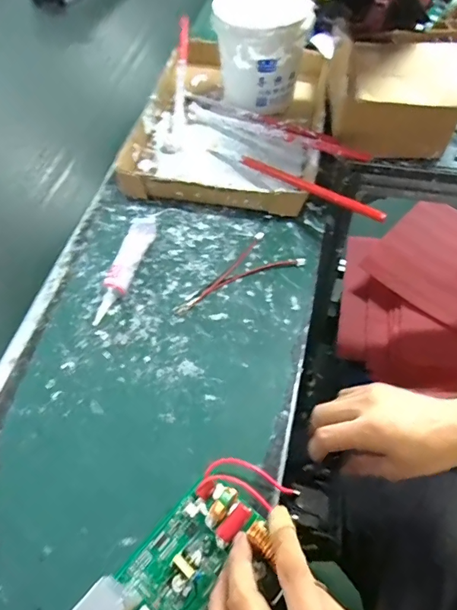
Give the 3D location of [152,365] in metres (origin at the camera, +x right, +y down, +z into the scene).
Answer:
(-0.074, 0.058, 0.406)

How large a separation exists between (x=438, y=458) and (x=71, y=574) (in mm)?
298

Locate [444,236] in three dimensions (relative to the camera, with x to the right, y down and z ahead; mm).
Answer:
(499, -157, 973)

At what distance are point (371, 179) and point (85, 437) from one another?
47.6 centimetres

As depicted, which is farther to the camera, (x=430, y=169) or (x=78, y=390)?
(x=430, y=169)

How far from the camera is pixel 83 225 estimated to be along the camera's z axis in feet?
1.686

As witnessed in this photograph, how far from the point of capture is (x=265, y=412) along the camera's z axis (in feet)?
1.249

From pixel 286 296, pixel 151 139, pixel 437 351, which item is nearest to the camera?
pixel 286 296

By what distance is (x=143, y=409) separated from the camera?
0.384m

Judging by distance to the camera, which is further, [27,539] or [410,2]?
[410,2]

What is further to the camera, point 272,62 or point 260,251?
point 272,62

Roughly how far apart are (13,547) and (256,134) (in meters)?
0.522

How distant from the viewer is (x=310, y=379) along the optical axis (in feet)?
3.767

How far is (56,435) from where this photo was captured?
37.3cm

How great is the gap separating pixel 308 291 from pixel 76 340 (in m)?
0.244

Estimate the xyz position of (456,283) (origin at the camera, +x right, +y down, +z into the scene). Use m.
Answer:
(0.519, -0.049, 0.960)

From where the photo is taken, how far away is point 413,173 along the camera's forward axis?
1.785 ft

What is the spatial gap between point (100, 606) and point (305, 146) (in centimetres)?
51.3

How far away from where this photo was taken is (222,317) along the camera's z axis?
0.432 meters

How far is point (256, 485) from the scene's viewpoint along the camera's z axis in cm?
34.8

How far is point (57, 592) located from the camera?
31.3 centimetres

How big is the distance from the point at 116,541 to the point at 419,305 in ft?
2.649

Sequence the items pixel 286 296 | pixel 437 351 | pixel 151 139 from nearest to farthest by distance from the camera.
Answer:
1. pixel 286 296
2. pixel 151 139
3. pixel 437 351
